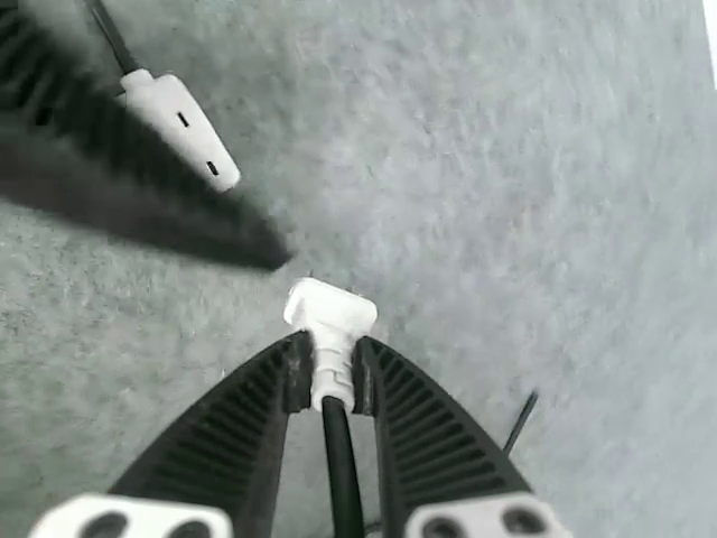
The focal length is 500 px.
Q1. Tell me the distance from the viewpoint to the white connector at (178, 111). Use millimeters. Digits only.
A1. 202

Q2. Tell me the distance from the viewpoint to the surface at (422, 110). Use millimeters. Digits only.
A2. 272

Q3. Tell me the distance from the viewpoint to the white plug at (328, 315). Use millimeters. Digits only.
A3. 141

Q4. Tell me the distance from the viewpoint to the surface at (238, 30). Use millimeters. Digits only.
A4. 227

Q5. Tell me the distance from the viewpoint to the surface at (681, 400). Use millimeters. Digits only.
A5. 405

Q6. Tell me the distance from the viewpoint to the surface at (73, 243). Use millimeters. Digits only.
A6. 208

